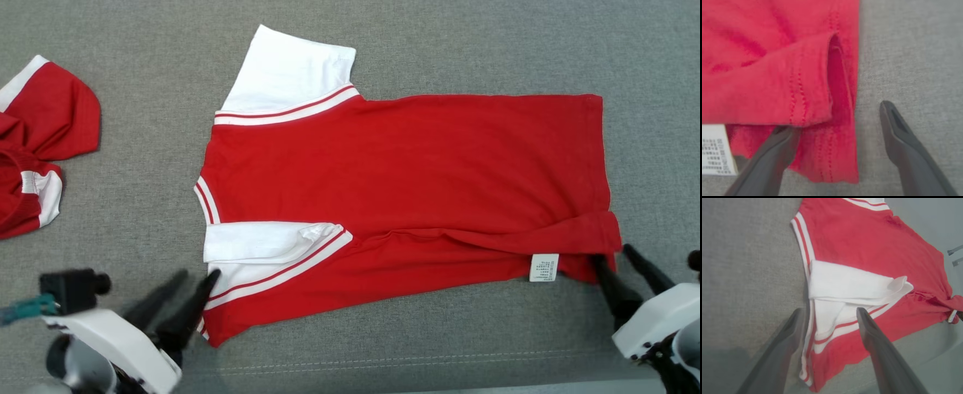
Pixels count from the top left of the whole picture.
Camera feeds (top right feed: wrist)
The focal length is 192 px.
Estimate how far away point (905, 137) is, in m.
0.079
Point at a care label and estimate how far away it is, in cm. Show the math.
Position in the image: (709, 149)
Edge pixels: (705, 124), (718, 175)
Apparent size = √((718 - 705)² + (175 - 124)²) = 53 px
True size ≈ 2.7 cm
Depth = focal length · true size / apparent size = 192 · 2.7 / 53 = 9.8 cm
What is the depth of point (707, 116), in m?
0.099
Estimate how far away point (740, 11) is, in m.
0.149
